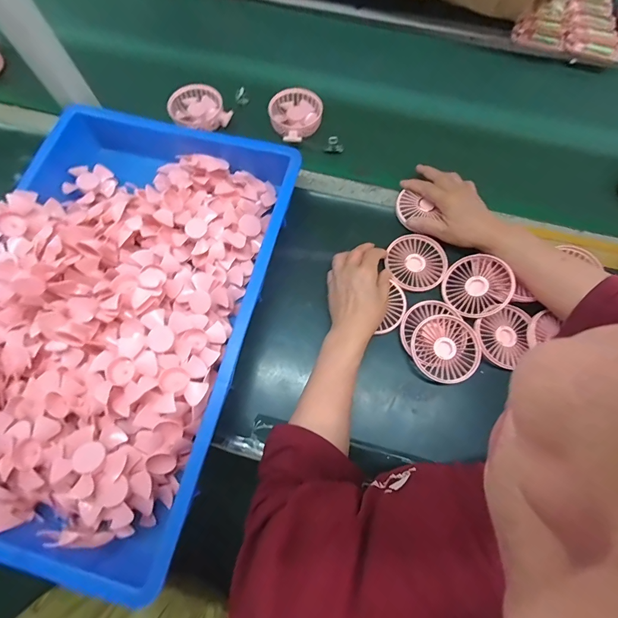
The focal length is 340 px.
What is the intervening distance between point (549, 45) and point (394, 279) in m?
0.591

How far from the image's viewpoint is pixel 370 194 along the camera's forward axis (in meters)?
0.543

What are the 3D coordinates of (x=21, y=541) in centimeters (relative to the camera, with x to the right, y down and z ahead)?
(-29.2, 23.6, 34.4)

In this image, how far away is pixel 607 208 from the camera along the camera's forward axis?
1.922 feet

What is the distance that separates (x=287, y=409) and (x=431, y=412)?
188 mm

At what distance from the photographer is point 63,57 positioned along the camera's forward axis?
0.469 meters

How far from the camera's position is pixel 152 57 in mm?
678

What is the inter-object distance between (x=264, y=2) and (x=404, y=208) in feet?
1.962

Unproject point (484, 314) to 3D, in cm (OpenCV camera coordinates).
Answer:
(23.3, 0.7, 45.1)

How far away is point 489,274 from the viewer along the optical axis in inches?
18.63

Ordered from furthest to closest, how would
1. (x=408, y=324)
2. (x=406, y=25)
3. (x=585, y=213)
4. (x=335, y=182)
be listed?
1. (x=406, y=25)
2. (x=585, y=213)
3. (x=335, y=182)
4. (x=408, y=324)

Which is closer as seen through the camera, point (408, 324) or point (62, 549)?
point (62, 549)

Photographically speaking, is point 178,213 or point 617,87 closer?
point 178,213

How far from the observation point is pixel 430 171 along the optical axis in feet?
1.719

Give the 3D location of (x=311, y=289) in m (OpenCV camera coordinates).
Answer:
(0.004, -0.030, 0.507)

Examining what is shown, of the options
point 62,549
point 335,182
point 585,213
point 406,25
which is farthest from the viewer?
point 406,25

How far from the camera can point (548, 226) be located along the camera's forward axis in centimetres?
51.5

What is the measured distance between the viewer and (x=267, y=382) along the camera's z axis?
1.496ft

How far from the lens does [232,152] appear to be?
50.4cm

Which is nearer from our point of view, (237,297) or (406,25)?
(237,297)

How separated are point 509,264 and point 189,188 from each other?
1.549 ft

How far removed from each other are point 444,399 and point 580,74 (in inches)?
27.24

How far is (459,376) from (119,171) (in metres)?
0.627
